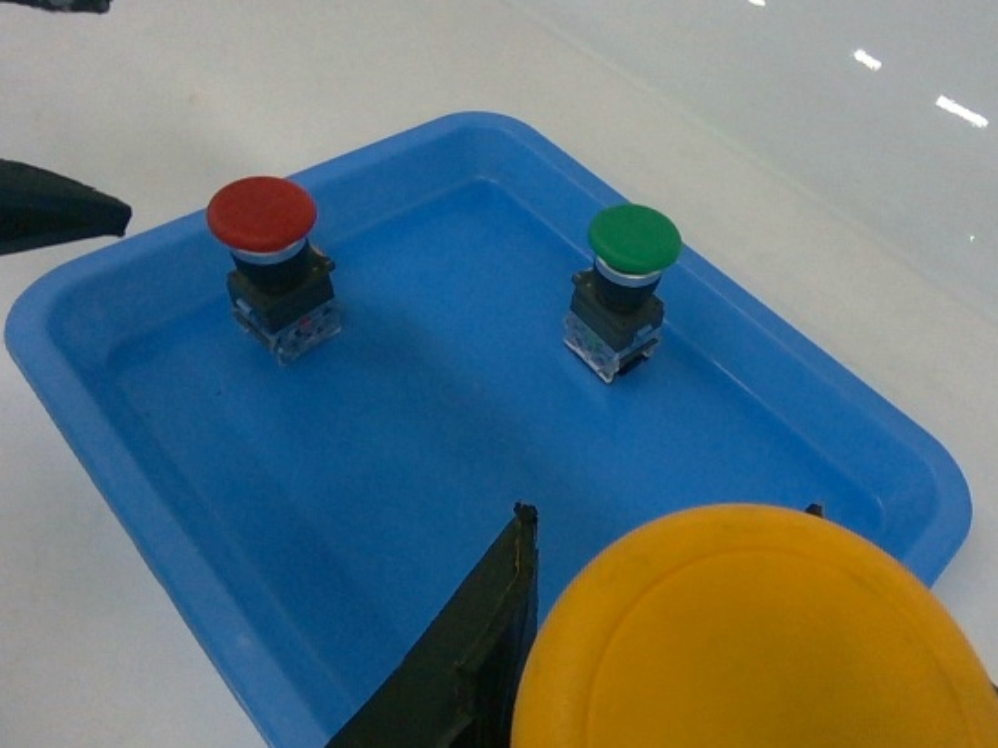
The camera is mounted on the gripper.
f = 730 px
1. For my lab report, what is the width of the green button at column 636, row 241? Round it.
About 4 cm
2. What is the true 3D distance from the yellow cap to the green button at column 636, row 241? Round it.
About 24 cm
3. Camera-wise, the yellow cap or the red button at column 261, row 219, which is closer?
The yellow cap
